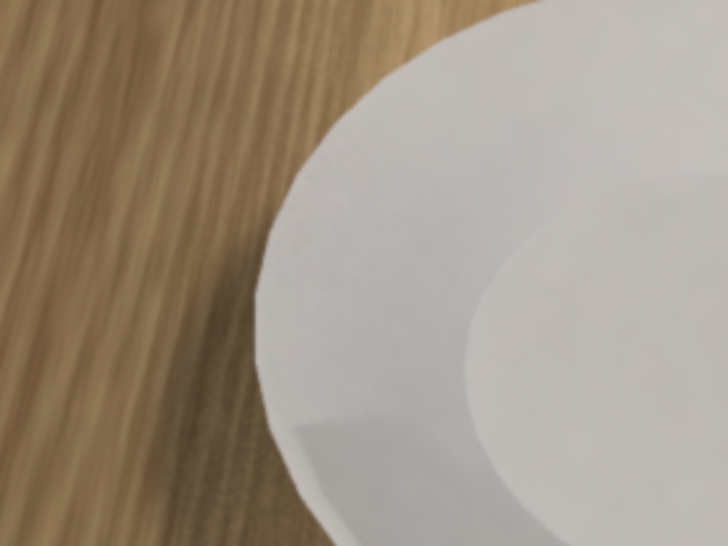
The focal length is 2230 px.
Does the camera see the spot at pixel (565, 59) at a greater distance than the spot at pixel (318, 465)? Return a boolean. Answer: true
Not the pixel distance, the real one: how far is the spot at pixel (550, 128) from the spot at pixel (318, 465)? Tell me briefly. Answer: It comes to 102 millimeters.
From this vantage point, how far off is the spot at pixel (249, 473)? Tell me briefly. Answer: The spot at pixel (249, 473) sits about 419 millimeters away.
Estimate the distance between the camera and the spot at pixel (37, 468). Tell me briefly. Answer: About 421 millimeters.
Estimate how far from the lens the spot at pixel (550, 128) is. Tell me briefly. Answer: It's 458 millimeters away.
Say the depth of the spot at pixel (330, 156). Tell me briefly. Answer: It's roughly 439 millimeters from the lens.
